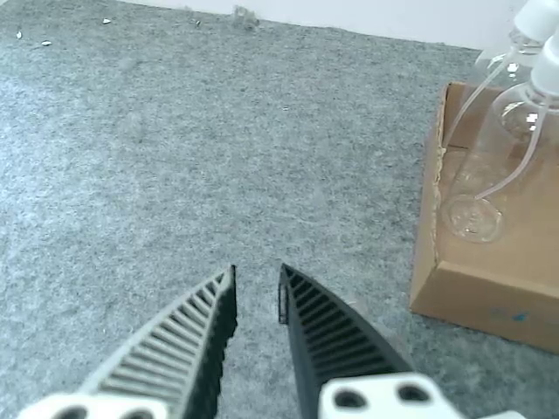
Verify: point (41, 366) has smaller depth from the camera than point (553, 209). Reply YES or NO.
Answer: YES
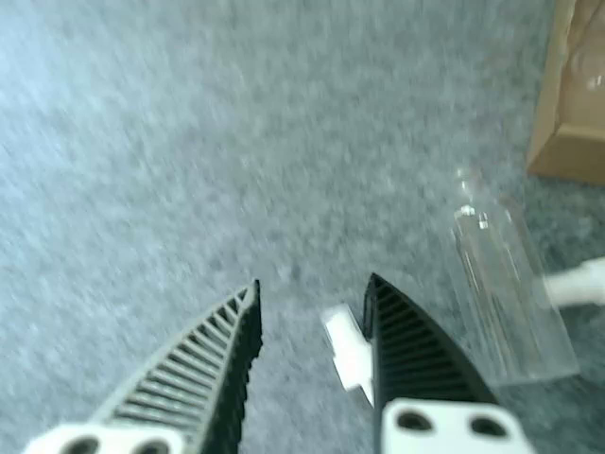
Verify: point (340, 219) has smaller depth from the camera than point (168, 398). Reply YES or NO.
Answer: NO
